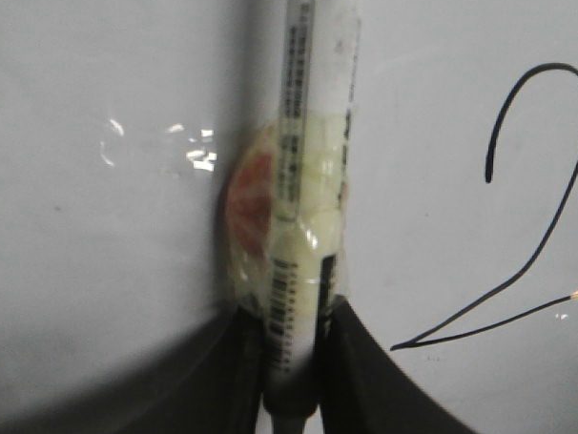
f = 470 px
Input: From this vantage point, how far off is the marker at pixel <310, 130>? Give it in cm. Just the number.
Output: 8.2
Input: Nearer to camera: the digit at pixel <535, 255>, or the point at <245, 150>?
Output: point at <245, 150>
Input: Can you see whether the point at <546, 10> or the point at <445, 427> is farther from the camera?
Output: point at <546, 10>
Input: Looking at this photo, what's the depth of the point at <195, 206>? Give it in cm. Just the number.
Output: 10.3
Input: Less than 5 cm between the lens and the point at <92, 414>? Write 1 for yes and 0 for no.
Output: 0
Input: If I drew a straight line from the point at <9, 403> to the digit at pixel <535, 255>, how long would it be? Give it in cm. Just the number.
Output: 15.6
